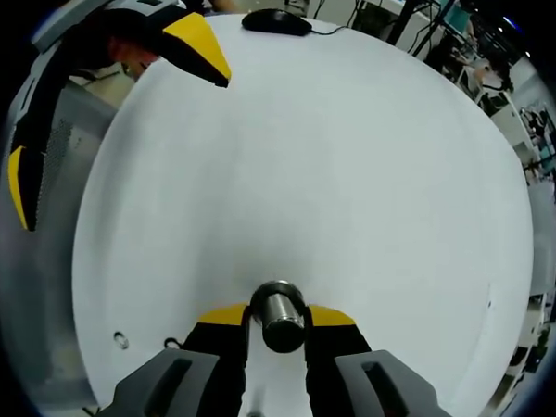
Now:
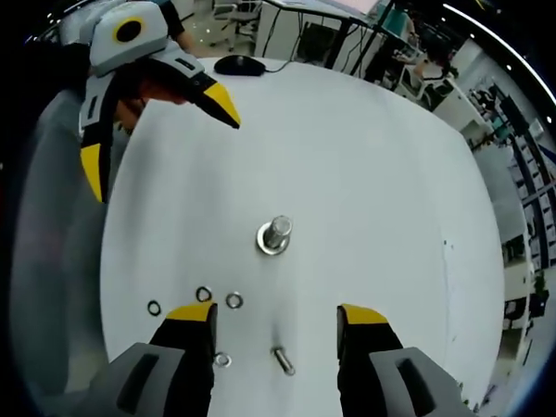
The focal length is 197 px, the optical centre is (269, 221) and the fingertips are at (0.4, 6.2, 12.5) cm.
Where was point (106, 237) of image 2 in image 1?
[77, 242]
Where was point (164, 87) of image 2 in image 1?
[130, 42]
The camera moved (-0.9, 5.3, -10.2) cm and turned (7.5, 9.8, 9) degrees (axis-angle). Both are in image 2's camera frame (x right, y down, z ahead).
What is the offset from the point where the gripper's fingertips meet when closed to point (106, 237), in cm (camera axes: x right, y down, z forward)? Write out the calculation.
Match in image 1: (77, 242)
Lens distortion: too large to triangulate
Estimated depth ~ 19.5 cm
Right of the camera ~ -21.7 cm
Down from the camera ~ 2.2 cm
From the fingertips = (right, down, depth) - fingertips = (-21.7, 2.2, 19.5) - (0.4, 6.2, 12.5) = (-22.1, -4.0, 7.0) cm
Would the fingertips close on that exact spot? no
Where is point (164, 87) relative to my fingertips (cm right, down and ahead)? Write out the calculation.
Match in image 1: (130, 42)
Lens distortion: too large to triangulate
Estimated depth ~ 15.7 cm
Right of the camera ~ -11.5 cm
Down from the camera ~ -14.8 cm
From the fingertips = (right, down, depth) - fingertips = (-11.5, -14.8, 15.7) - (0.4, 6.2, 12.5) = (-11.9, -21.0, 3.2) cm
Would the fingertips close on that exact spot? no
